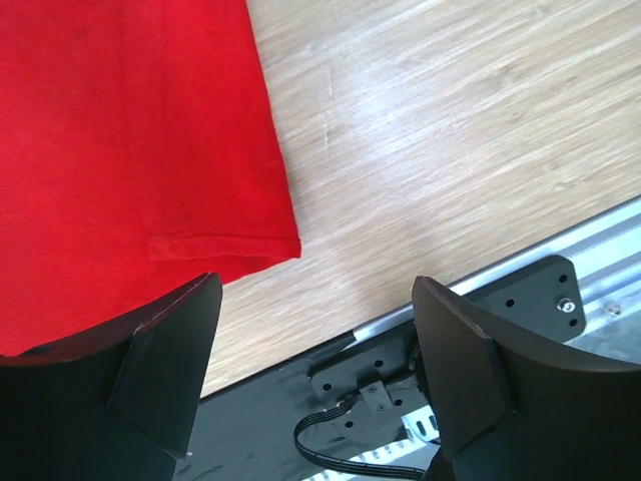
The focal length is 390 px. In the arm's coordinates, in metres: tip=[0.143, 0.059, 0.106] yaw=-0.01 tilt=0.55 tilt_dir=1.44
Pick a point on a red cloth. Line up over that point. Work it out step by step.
Red cloth: at (143, 180)
Going straight down, the gripper lands at: (305, 217)
Gap right in the picture ≈ -0.093 m
Gap up in the picture ≈ 0.024 m
Picture right, in the arm's axes = (cos(yaw), sin(yaw)) = (cos(-0.01), sin(-0.01)) = (1.000, -0.010)
Picture up, in the arm's axes = (-sin(yaw), cos(yaw)) = (0.010, 1.000)
Move = gap right × picture right + gap up × picture up = -0.093 × (1.000, -0.010) + 0.024 × (0.010, 1.000) = (-0.093, 0.025) m
Goal = tip + move = (0.143, 0.059) + (-0.093, 0.025) = (0.050, 0.084) m
Distance to move = √((-0.093)² + 0.025²) = 0.096 m
Lined up already (within 0.02 m)? 0.096 ≥ 0.02, so no
